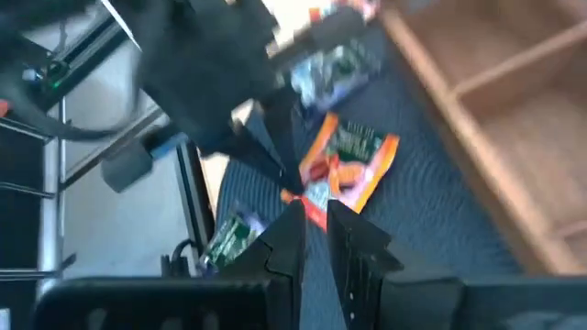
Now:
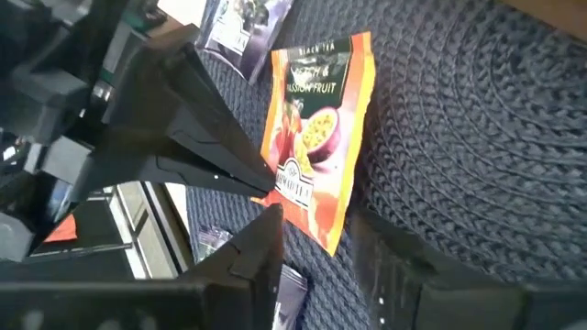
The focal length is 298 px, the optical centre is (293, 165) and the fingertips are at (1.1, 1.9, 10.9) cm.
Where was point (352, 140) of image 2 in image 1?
[368, 187]
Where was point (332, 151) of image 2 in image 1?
[353, 187]
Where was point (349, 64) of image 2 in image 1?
[381, 146]
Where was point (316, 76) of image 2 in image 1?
[356, 142]
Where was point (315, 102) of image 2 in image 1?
[352, 156]
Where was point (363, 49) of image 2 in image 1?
[392, 142]
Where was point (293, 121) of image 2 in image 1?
[332, 160]
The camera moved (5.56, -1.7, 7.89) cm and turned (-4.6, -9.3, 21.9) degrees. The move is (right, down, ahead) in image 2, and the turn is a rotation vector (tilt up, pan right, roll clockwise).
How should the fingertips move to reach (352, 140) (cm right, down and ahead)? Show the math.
Same point in image 1: (368, 187)
Lens distortion: small
Corrected for the turn = (368, 187) rotated by (4.6, 9.3, -21.9) degrees = (419, 123)
Parallax in x = 419 - 352 = 67 px
Pixels from centre = 419 - 293 = 126 px
Depth = (focal length * move right - pixels from centre * move ahead) / parallax = (298 * 5.56 - 126 * 7.89) / 67 = (1656.88 - 994.14) / 67 = 662.74 / 67 = 9.9 cm
Right of the camera = (x - centre x) * depth / focal length = (352 - 293) * 9.9 / 298 = 2.0 cm
Down from the camera = (y - centre y) * depth / focal length = (140 - 165) * 9.9 / 298 = -0.8 cm
Offset = (right, down, depth) - fingertips = (2.0, -0.8, 9.9) - (1.1, 1.9, 10.9) = (0.9, -2.7, -1.0) cm
Between the fingers? no
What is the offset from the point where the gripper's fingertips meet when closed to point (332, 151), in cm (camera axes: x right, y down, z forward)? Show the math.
Same point in image 1: (353, 187)
Lens distortion: small
Corrected for the turn = (353, 187) rotated by (4.6, 9.3, -21.9) degrees = (404, 129)
Parallax in x = 404 - 332 = 72 px
Pixels from centre = 404 - 293 = 111 px
Depth = (focal length * move right - pixels from centre * move ahead) / parallax = (298 * 5.56 - 111 * 7.89) / 72 = (1656.88 - 875.79) / 72 = 781.09 / 72 = 10.8 cm
Right of the camera = (x - centre x) * depth / focal length = (332 - 293) * 10.8 / 298 = 1.4 cm
Down from the camera = (y - centre y) * depth / focal length = (151 - 165) * 10.8 / 298 = -0.5 cm
Offset = (right, down, depth) - fingertips = (1.4, -0.5, 10.8) - (1.1, 1.9, 10.9) = (0.3, -2.4, -0.1) cm
Between the fingers? no
